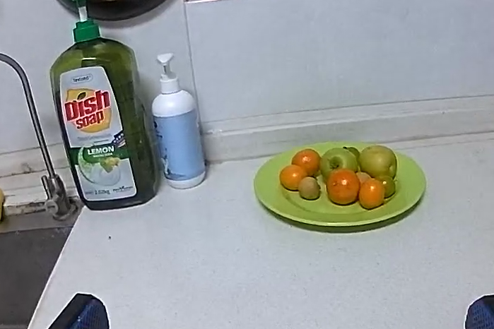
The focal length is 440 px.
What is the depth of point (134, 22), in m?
0.573
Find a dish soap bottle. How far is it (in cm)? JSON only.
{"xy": [100, 127], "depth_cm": 50.3}
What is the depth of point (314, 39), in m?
0.623
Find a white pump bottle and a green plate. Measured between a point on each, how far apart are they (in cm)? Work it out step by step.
White pump bottle: pixel (176, 133), depth: about 55.9 cm
Green plate: pixel (340, 212), depth: about 51.1 cm
Difference across the image: about 23.2 cm
Depth difference = 55.9 - 51.1 = 4.8 cm
Straight-line distance = sqrt(difference across the image^2 + depth difference^2) = sqrt(23.2^2 + 4.8^2) = 23.7 cm
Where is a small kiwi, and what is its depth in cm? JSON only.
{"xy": [309, 187], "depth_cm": 53.0}
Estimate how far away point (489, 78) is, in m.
0.687
